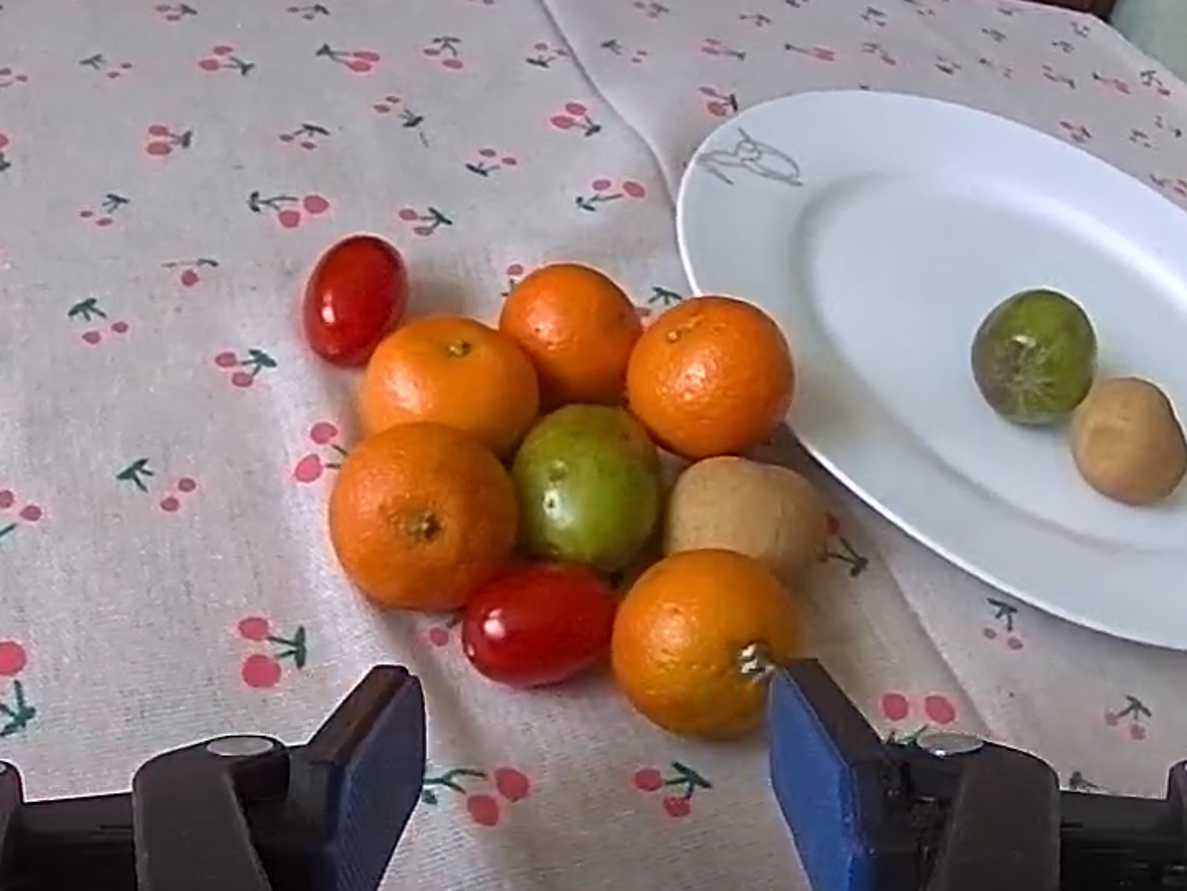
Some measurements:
<question>Suppose the red cherry tomato seen at <538, 620> gets towed away from the green fruit seen at <1034, 351>. Which side of the red cherry tomato seen at <538, 620> is at the front, right or left?
1) right
2) left</question>
<answer>2)</answer>
<question>Which side of the red cherry tomato seen at <538, 620>, left or right in the camera view, faces away from the green fruit seen at <1034, 351>?
1) left
2) right</question>
<answer>1)</answer>
